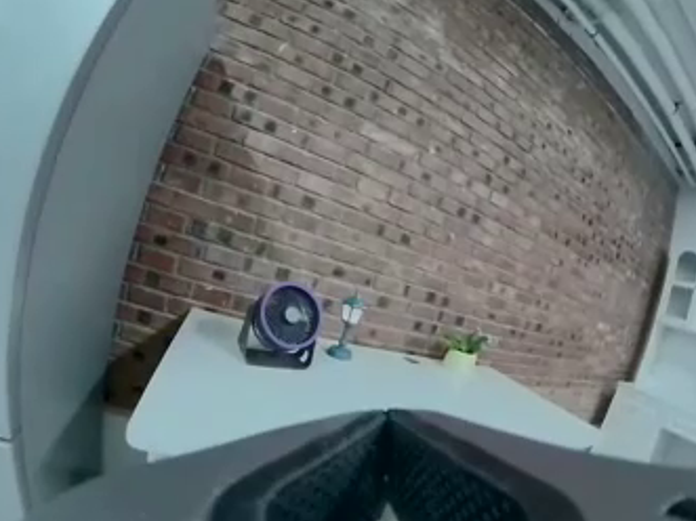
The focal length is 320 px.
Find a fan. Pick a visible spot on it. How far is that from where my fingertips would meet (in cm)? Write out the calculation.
Where the fingertips would meet: pixel (406, 405), depth ≈ 11.0 cm
Fan: pixel (284, 322), depth ≈ 66.1 cm
Forward = object depth - fingertip depth = 66.1 - 11.0 = 55.1 cm
Right of the fingertips ≈ -22.2 cm
Down from the fingertips ≈ 8.3 cm
Distance = √(forward² + right² + down²) = √(55.1² + (-22.2)² + 8.3²) = 60.0 cm
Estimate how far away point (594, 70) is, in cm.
149.9
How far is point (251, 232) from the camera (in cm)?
87.8
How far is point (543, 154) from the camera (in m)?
1.356
